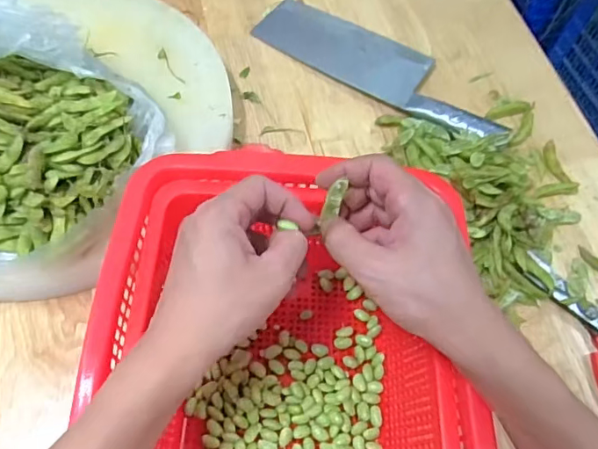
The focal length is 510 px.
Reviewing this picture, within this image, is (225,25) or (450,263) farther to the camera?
(225,25)

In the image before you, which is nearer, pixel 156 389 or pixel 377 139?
pixel 156 389

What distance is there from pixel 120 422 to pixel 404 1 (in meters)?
0.61

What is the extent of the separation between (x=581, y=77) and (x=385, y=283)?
1.55 metres

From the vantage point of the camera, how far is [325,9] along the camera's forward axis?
0.65 meters

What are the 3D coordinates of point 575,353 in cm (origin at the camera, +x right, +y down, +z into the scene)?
(24.2, 11.3, 44.6)

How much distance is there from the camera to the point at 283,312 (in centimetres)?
43.7

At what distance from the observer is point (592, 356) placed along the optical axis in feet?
1.45

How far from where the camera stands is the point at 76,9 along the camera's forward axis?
0.55 m

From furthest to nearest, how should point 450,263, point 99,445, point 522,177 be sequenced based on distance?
point 522,177 → point 450,263 → point 99,445

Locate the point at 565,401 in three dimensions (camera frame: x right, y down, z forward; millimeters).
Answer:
(157, 104, 298)

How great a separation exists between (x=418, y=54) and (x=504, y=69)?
0.11 metres

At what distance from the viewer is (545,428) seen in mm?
293

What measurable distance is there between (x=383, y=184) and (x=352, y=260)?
5.5 centimetres

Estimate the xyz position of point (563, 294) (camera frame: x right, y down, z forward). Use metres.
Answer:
(0.239, 0.064, 0.462)

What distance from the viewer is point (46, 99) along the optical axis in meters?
0.46

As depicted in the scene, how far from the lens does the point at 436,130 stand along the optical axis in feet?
1.77

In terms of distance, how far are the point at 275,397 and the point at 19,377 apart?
0.693ft

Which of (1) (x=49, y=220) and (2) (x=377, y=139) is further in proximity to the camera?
(2) (x=377, y=139)

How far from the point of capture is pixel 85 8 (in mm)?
553

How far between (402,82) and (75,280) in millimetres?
401

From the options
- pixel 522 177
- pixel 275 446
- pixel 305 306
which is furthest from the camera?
pixel 522 177

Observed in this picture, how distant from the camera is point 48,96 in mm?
459
